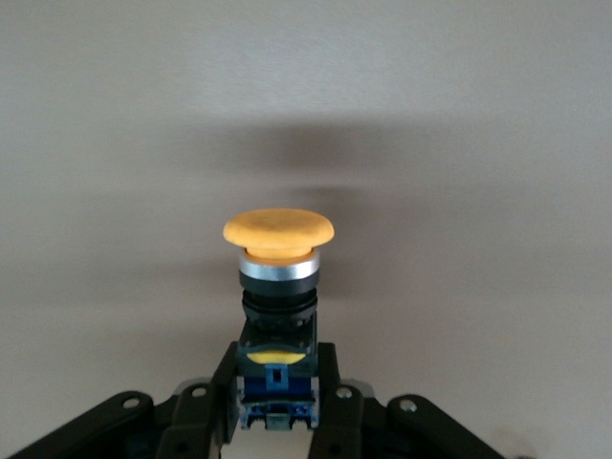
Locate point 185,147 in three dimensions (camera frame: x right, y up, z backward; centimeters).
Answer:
(-7.9, 5.4, -23.8)

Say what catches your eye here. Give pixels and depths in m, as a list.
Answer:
- button (276, 276): 0.128 m

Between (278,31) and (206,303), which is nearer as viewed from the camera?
(278,31)

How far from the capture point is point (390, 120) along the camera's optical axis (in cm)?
23.2

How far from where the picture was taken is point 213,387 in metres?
0.120

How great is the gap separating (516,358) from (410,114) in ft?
0.675

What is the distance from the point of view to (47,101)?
0.230m

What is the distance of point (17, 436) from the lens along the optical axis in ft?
1.027

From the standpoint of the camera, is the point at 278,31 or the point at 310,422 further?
the point at 278,31

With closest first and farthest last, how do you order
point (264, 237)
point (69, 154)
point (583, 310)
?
point (264, 237) < point (69, 154) < point (583, 310)

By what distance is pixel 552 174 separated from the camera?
242 millimetres

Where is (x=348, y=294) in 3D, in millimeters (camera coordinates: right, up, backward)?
(29, -46, -269)

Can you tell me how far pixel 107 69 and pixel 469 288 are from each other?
0.282 metres

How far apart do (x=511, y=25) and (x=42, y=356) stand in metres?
0.402

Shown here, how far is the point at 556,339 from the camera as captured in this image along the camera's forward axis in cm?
28.1

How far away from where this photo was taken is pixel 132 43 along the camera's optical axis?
220 mm

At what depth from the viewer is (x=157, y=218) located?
0.253 meters

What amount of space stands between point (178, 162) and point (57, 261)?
11.8cm
